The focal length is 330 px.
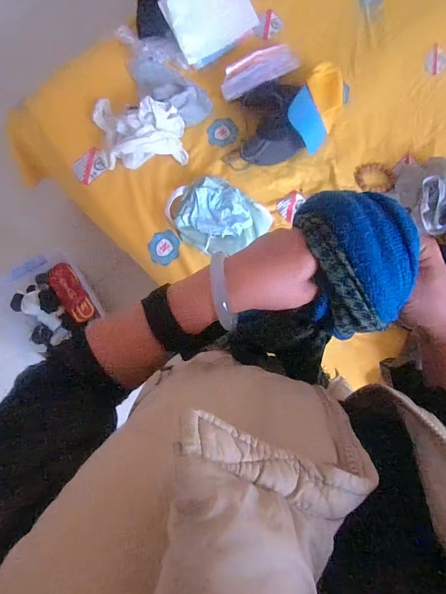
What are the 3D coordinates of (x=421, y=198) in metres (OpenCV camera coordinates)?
(0.509, -0.251, 0.850)

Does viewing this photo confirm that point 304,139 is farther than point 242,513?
Yes

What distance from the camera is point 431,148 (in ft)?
3.10

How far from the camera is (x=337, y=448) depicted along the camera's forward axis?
0.21 meters

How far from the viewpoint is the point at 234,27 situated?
34.41 inches

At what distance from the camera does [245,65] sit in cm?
87.1

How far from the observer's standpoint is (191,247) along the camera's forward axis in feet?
2.73

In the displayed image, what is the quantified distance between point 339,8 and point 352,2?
1.75 inches

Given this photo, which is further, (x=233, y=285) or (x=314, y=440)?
(x=233, y=285)

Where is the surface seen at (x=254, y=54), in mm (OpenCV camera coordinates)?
(82, -629, 860)

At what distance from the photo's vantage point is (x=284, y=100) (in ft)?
2.96

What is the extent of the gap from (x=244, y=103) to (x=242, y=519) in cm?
102.1

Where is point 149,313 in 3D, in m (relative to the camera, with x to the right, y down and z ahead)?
(-0.064, 0.014, 0.291)

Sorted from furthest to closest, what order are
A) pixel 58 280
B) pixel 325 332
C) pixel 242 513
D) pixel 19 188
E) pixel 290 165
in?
pixel 19 188, pixel 58 280, pixel 290 165, pixel 325 332, pixel 242 513

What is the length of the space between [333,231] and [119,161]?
2.446ft

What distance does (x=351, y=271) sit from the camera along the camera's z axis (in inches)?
10.42

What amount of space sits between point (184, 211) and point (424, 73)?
83.8 centimetres

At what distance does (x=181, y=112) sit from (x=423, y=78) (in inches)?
28.36

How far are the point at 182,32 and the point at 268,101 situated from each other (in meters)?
0.28

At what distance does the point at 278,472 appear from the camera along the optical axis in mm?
142

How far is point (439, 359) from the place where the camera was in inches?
12.08

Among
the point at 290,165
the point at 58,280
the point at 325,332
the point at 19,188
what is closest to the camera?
the point at 325,332

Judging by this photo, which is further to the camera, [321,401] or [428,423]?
[321,401]
